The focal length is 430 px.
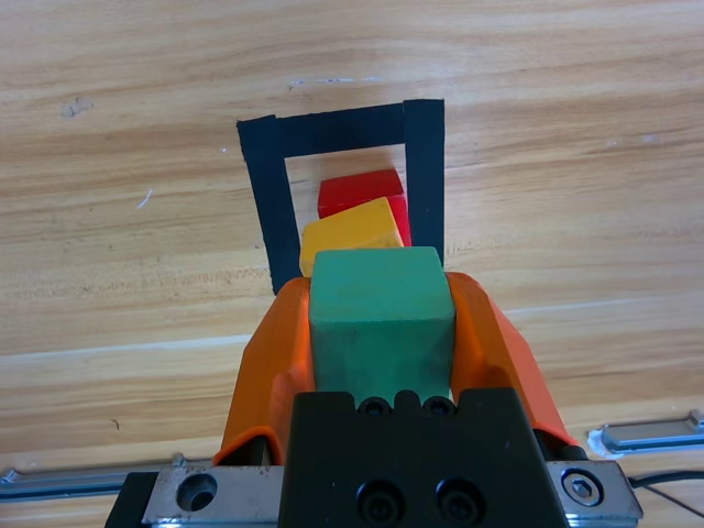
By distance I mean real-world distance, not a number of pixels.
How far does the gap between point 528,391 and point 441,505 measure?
1.51 inches

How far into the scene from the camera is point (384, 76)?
0.204 m

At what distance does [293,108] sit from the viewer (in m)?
0.211

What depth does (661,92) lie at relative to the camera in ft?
0.686

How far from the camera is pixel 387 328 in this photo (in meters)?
0.120

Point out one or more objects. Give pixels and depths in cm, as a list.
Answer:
- green cube (382,320): 12.0 cm
- yellow cube (350,231): 17.1 cm

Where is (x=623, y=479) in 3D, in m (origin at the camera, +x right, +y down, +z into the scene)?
(0.048, 0.038, 0.076)

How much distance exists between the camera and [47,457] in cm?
33.1

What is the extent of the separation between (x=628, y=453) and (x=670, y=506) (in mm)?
118

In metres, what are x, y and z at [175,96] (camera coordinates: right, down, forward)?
(-0.085, -0.083, 0.207)

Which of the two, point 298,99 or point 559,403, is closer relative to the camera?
point 298,99

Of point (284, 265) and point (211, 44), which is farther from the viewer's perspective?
point (284, 265)

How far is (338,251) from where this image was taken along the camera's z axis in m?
0.144

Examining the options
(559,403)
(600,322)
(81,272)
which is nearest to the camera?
(81,272)

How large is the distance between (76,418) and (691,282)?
1.388 ft

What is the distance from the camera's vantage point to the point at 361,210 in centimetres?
18.1

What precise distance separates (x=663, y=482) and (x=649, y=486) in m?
0.014

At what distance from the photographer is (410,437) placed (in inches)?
2.89
